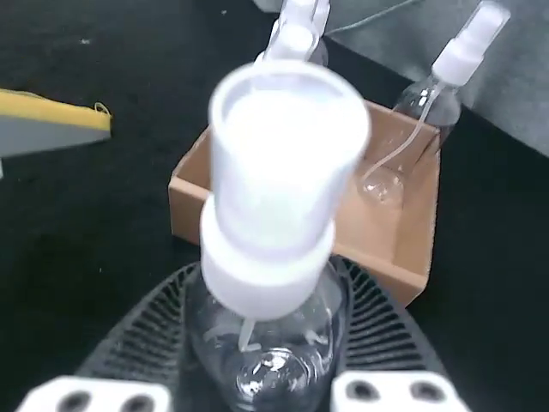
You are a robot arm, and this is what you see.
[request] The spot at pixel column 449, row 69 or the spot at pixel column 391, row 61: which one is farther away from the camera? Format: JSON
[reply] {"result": "spot at pixel column 391, row 61"}
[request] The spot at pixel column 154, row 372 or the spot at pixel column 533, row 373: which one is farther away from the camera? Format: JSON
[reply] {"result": "spot at pixel column 533, row 373"}
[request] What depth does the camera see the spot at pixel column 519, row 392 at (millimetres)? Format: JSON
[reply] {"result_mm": 230}
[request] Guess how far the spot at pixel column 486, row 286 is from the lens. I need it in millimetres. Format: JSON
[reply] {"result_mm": 273}
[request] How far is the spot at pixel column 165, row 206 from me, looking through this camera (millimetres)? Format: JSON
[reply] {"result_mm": 270}
